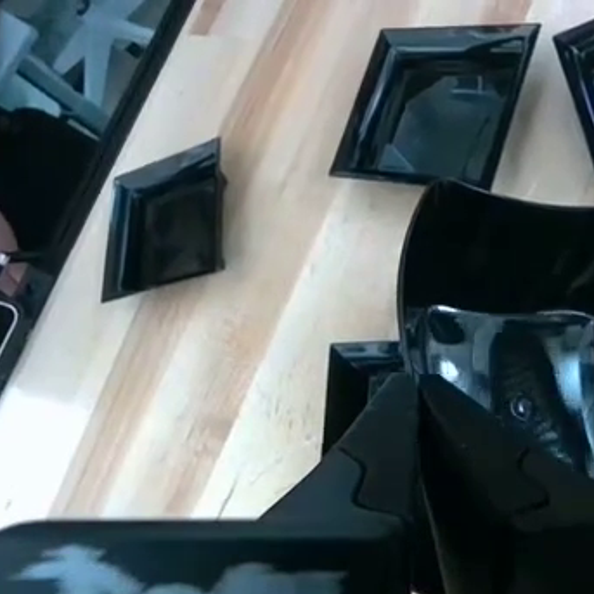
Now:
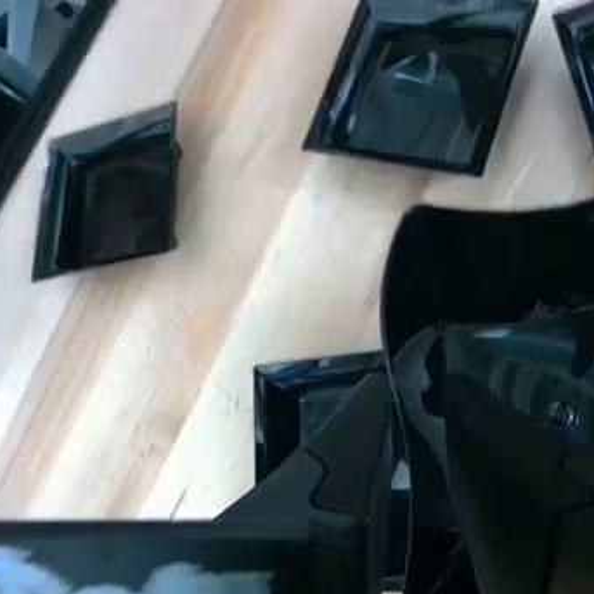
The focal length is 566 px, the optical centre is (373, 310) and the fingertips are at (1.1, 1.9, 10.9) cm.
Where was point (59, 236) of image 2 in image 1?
[124, 262]
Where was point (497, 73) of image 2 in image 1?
[505, 95]
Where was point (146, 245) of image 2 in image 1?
[199, 266]
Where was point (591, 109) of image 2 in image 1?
[592, 124]
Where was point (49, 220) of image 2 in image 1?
[115, 248]
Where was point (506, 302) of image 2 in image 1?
[500, 295]
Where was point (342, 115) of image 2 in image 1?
[366, 141]
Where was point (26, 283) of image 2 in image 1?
[97, 304]
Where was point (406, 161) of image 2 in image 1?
[423, 181]
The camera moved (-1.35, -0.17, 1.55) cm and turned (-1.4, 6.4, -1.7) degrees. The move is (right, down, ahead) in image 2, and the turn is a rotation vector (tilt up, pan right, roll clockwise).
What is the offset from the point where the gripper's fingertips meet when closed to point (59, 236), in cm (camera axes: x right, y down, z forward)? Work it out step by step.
In image 1: (124, 262)
Lens distortion: small, but the shift is too small to rely on once the turn is undone
Estimated depth ≈ 21.6 cm
Right of the camera = (x - centre x) · depth / focal length = (59 - 373) · 21.6 / 566 = -12.0 cm
Down from the camera = (y - centre y) · depth / focal length = (236 - 310) · 21.6 / 566 = -2.8 cm
From the fingertips = (right, down, depth) - fingertips = (-12.0, -2.8, 21.6) - (1.1, 1.9, 10.9) = (-13.1, -4.7, 10.7) cm
If I closed now, would that point be between the fingertips? no
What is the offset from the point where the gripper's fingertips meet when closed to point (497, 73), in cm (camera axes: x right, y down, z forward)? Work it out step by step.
In image 1: (505, 95)
Lens distortion: small
With the camera's turn undone = (505, 95) rotated by (1.4, -6.4, 1.7) degrees = (447, 87)
Disparity in x = 447 - 497 = -50 px
Pixels from centre = 447 - 373 = 74 px
Depth = (focal length · move right - pixels from centre · move ahead) / disparity = (566 · (-1.35) - 74 · 1.55) / (-50) = (-764.1 - 114.7) / (-50) = -878.8 / (-50) = 17.6 cm
Right of the camera = (x - centre x) · depth / focal length = (497 - 373) · 17.6 / 566 = 3.9 cm
Down from the camera = (y - centre y) · depth / focal length = (73 - 310) · 17.6 / 566 = -7.4 cm
From the fingertips = (right, down, depth) - fingertips = (3.9, -7.4, 17.6) - (1.1, 1.9, 10.9) = (2.8, -9.3, 6.7) cm
If I closed now, would that point be between the fingertips? no
